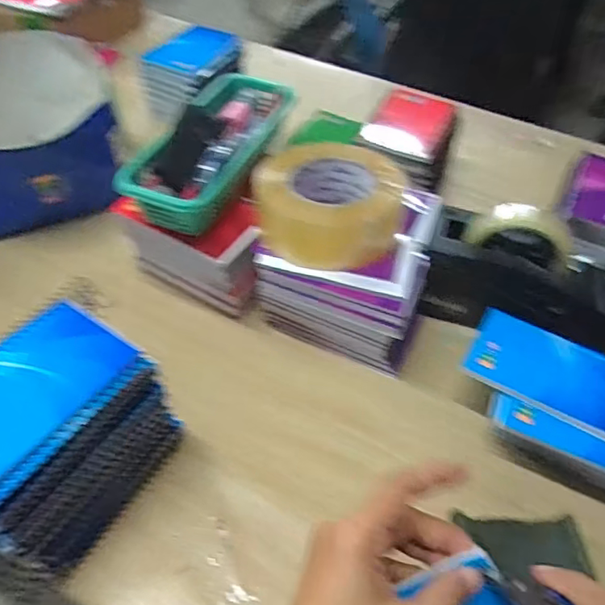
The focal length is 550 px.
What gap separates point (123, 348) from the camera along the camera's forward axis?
368mm

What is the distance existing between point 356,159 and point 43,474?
0.369 metres

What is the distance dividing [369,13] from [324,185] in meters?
2.225

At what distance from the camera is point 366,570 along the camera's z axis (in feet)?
0.871

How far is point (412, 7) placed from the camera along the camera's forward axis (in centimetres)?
235.0

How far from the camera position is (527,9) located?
2160 millimetres

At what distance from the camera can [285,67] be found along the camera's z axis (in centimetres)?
95.3

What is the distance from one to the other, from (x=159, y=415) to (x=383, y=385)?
0.719ft

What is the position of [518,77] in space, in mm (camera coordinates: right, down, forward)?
(913, -954, 2313)

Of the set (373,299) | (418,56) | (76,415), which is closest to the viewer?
(76,415)

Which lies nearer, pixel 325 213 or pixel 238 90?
pixel 325 213

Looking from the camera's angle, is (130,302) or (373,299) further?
(130,302)

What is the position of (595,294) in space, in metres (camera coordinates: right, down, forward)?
(0.293, -0.008, 0.546)

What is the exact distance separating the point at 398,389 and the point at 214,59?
55.5 cm

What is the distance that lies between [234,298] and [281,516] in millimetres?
214

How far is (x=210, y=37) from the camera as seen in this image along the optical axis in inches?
31.44

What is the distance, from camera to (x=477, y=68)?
7.808 ft

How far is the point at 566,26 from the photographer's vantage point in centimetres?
216.3

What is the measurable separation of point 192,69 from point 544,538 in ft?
2.354

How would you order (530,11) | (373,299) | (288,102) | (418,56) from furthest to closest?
(418,56) > (530,11) > (288,102) > (373,299)

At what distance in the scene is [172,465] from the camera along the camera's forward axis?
0.458 m

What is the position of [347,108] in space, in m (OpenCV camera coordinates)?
(0.080, -0.345, 0.972)

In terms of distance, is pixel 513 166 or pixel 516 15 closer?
pixel 513 166
